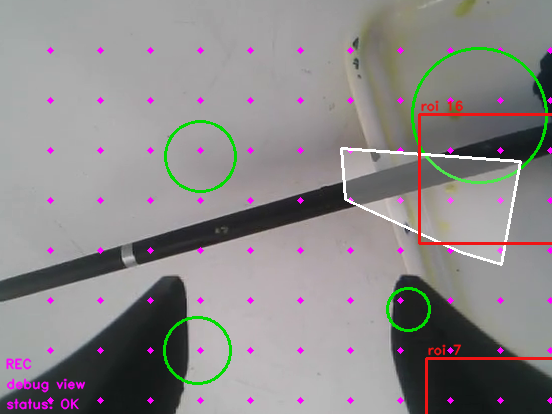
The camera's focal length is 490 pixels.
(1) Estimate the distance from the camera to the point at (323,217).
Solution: The point at (323,217) sits about 22.4 cm away.
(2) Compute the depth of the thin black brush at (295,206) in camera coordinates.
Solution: It's 19.9 cm away.
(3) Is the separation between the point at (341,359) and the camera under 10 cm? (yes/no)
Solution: No
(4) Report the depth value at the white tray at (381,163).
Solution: The camera is 21.2 cm from the white tray at (381,163).
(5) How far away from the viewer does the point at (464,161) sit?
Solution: Somewhere near 20.2 cm.
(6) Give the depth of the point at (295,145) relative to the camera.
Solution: Estimated at 22.3 cm.
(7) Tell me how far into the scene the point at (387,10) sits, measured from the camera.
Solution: Close to 21.6 cm.
